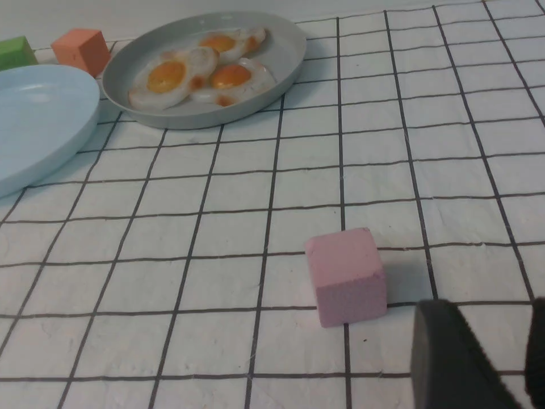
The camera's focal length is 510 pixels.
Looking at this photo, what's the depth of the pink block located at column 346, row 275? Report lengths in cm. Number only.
24.6

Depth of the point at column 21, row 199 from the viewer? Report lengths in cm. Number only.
39.9

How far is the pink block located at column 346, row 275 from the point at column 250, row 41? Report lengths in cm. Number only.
32.8

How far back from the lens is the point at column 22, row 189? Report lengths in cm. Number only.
40.9

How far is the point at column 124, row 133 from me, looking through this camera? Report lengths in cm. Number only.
44.3

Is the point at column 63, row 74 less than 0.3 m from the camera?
No

